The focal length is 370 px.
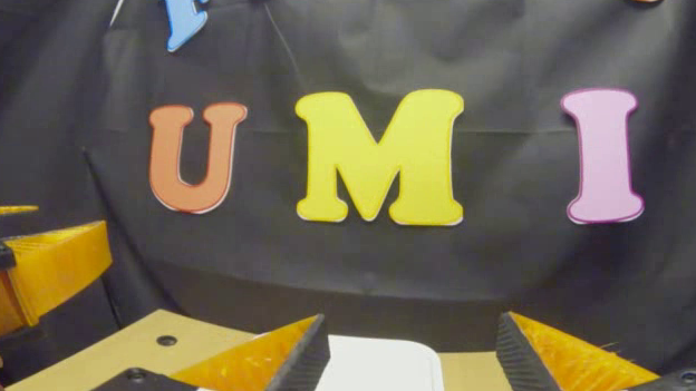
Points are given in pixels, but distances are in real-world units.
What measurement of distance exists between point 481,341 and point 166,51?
3.787 ft

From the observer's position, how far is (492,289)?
65.3cm

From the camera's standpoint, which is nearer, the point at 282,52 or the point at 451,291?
the point at 451,291

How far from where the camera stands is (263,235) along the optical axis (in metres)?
0.774

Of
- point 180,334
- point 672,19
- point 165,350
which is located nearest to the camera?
point 672,19

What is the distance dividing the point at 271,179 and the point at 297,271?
23.0cm

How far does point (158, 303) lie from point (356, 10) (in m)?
1.024

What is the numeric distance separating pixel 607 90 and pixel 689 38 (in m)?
0.298

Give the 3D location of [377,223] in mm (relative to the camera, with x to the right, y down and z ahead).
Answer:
(58, 63, 708)

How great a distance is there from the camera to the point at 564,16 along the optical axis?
0.547m

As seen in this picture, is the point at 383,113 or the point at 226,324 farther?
the point at 226,324

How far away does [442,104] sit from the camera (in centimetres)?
65.7

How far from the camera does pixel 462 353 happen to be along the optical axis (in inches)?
28.06

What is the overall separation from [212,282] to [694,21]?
4.471 feet

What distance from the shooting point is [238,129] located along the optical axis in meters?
0.788

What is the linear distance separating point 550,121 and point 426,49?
305 millimetres

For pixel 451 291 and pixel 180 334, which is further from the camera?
pixel 180 334

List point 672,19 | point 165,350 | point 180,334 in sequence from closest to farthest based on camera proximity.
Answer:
point 672,19 < point 165,350 < point 180,334

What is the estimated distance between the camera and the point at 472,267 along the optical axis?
66.1cm

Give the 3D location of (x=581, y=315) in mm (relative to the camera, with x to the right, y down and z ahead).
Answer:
(491, 318, 613)

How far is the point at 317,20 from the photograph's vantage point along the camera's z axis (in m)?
0.724

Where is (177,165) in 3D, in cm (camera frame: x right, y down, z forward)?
(-43.8, -7.6, 82.9)

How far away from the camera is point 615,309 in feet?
1.904
